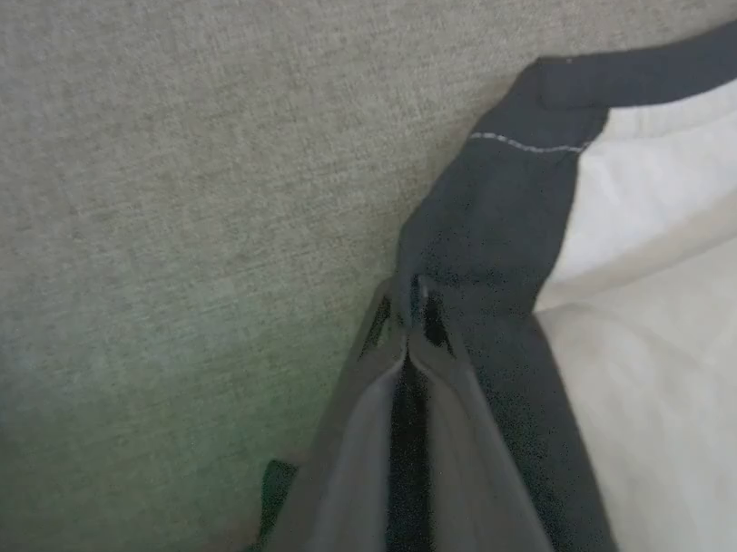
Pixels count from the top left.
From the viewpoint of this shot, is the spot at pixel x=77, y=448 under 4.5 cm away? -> no
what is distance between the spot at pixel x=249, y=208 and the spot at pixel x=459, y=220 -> 4.8 cm
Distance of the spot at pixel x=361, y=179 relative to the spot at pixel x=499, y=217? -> 3.4 cm
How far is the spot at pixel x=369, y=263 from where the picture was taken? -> 10.0 cm
